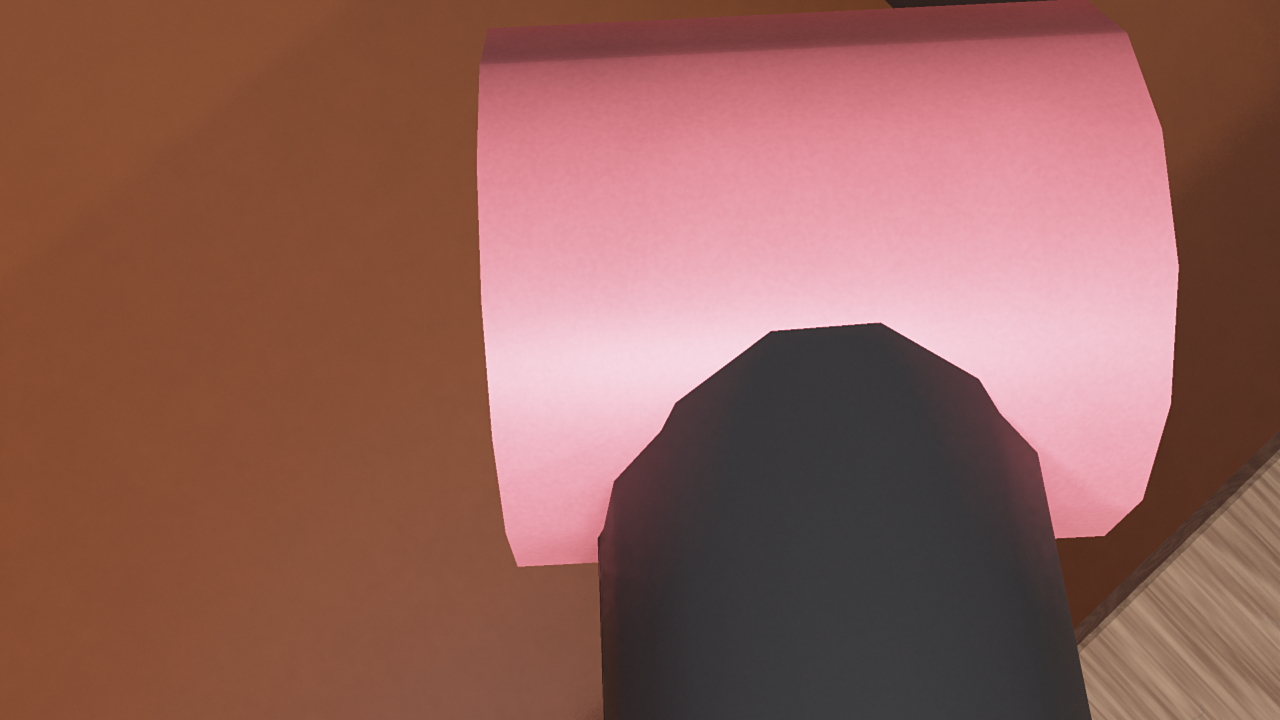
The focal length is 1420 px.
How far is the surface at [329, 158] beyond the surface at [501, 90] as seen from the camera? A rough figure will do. roughly 1.31 m
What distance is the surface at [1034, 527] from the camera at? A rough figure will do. roughly 0.17 m
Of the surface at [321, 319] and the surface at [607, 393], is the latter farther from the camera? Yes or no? no
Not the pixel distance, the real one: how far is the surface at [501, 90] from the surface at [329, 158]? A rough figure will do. roughly 1.36 m
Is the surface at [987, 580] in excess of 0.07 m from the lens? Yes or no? yes
